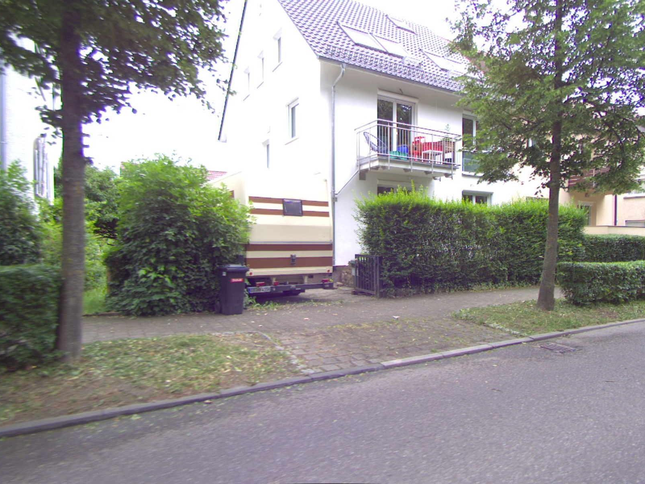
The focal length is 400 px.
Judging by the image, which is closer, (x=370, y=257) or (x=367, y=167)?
(x=370, y=257)

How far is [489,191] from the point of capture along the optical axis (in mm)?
16222

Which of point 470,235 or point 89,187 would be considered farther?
point 89,187

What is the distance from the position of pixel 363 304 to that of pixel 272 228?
8.59 ft

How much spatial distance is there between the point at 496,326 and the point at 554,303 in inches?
80.8

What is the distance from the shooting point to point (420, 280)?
10766 millimetres

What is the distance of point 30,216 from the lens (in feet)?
21.7

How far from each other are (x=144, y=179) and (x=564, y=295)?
9154mm

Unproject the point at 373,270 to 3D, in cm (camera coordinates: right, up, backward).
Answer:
(129, -69, -1005)

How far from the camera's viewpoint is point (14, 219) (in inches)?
261

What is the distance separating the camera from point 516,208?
12.5m

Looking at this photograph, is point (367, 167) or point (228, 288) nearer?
point (228, 288)

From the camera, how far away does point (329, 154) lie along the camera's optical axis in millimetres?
12482

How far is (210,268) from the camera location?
8031mm

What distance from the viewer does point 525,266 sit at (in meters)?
12.7

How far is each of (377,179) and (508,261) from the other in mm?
4897

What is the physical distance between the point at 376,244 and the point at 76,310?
7031mm

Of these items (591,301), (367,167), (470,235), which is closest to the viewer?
(591,301)

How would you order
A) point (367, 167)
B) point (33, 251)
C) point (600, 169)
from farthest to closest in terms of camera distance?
1. point (367, 167)
2. point (600, 169)
3. point (33, 251)

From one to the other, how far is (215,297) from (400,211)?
5.12 m

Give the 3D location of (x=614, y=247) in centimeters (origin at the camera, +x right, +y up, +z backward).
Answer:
(1163, -21, -1543)

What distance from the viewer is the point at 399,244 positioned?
10.4 metres

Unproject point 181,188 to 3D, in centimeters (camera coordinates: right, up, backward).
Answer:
(-281, 102, -801)
